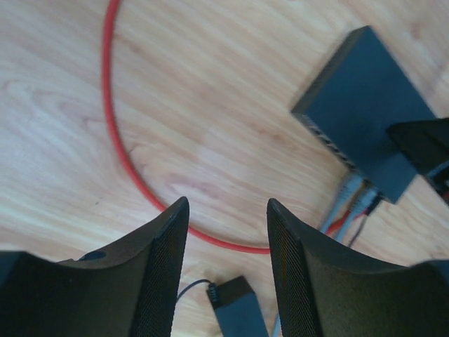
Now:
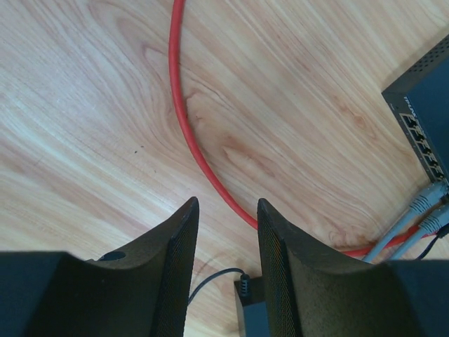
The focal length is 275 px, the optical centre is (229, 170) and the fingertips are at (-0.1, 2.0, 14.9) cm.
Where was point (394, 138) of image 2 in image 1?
[310, 145]
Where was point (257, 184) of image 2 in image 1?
[205, 206]
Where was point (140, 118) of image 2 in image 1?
[95, 175]
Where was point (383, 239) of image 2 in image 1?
[324, 226]
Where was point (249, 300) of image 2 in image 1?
[219, 303]
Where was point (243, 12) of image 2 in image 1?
[161, 77]
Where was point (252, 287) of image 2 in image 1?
[220, 292]
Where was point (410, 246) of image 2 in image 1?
[346, 227]
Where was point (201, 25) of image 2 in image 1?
[130, 94]
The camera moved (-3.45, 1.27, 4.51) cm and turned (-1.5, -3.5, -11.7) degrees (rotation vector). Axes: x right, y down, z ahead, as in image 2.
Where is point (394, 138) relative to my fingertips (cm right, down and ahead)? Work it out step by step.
Match in image 1: (310, 145)
Lens distortion: small
Without the rotation = (310, 145) rotated by (1.5, 3.5, 11.7) degrees = (333, 156)
Parallax in x = 333 - 394 = -61 px
Pixels from centre = 333 - 229 = 104 px
Depth = (focal length × move right - pixels from centre × move ahead) / parallax = (275 × (-3.45) - 104 × 4.51) / (-61) = (-948.75 - 469.04) / (-61) = -1417.79 / (-61) = 23.2 cm
Right of the camera ≈ 14.1 cm
Down from the camera ≈ -2.7 cm
From the fingertips = (right, down, depth) - fingertips = (14.1, -2.7, 23.2) - (-0.1, 2.0, 14.9) = (14.2, -4.7, 8.3) cm
Between the fingers? no
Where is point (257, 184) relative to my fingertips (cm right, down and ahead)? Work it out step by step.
Match in image 1: (205, 206)
Lens distortion: small
Without the rotation = (205, 206) rotated by (1.5, 3.5, 11.7) degrees = (216, 195)
Parallax in x = 216 - 257 = -41 px
Pixels from centre = 216 - 229 = -13 px
Depth = (focal length × move right - pixels from centre × move ahead) / parallax = (275 × (-3.45) - (-13) × 4.51) / (-41) = (-948.75 - (-58.63)) / (-41) = -890.12 / (-41) = 21.7 cm
Right of the camera = (x - centre x) × depth / focal length = (257 - 229) × 21.7 / 275 = 2.2 cm
Down from the camera = (y - centre y) × depth / focal length = (184 - 170) × 21.7 / 275 = 1.1 cm
From the fingertips = (right, down, depth) - fingertips = (2.2, 1.1, 21.7) - (-0.1, 2.0, 14.9) = (2.3, -0.9, 6.8) cm
Between the fingers? no
